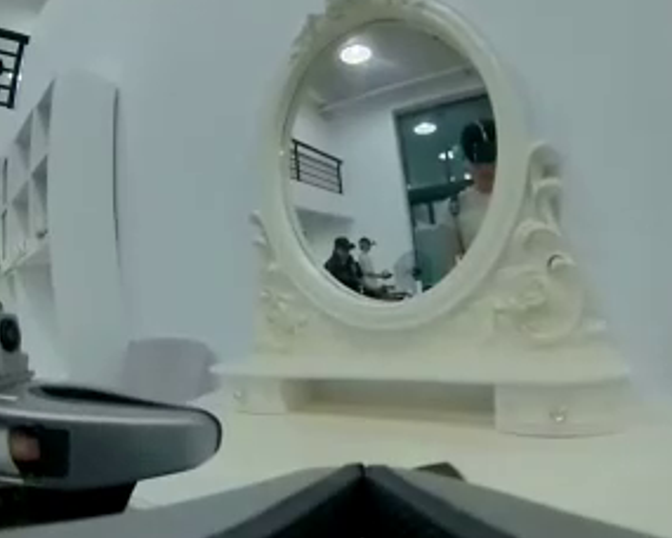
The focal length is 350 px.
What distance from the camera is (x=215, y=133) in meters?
0.94

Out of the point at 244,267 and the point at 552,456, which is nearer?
the point at 552,456

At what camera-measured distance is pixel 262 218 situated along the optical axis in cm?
77.0

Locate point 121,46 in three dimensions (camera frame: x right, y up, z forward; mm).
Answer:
(-920, 947, 1282)

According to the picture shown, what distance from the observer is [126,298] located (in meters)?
1.22

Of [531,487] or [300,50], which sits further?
[300,50]

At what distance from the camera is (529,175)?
499mm

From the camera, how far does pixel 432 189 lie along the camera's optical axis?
637 millimetres

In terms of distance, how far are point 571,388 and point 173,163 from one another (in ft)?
3.76

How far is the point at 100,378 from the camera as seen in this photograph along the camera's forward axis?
1.10 m

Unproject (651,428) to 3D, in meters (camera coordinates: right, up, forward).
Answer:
(0.411, -0.206, 0.335)

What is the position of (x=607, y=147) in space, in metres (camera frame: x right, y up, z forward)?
(0.433, 0.204, 0.469)

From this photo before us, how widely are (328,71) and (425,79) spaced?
0.23 metres

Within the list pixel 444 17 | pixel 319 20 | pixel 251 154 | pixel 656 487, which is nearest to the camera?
pixel 656 487

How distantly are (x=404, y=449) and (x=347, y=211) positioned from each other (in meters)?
0.47

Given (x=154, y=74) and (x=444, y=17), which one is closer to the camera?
(x=444, y=17)

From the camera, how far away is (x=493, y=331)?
0.54 m

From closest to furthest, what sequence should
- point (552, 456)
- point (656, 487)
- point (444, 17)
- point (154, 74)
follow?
1. point (656, 487)
2. point (552, 456)
3. point (444, 17)
4. point (154, 74)

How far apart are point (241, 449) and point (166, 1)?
1498mm

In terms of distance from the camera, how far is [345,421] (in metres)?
0.57

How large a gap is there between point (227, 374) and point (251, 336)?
20.2 centimetres

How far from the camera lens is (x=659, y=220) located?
431 millimetres

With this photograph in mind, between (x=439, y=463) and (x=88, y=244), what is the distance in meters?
1.30
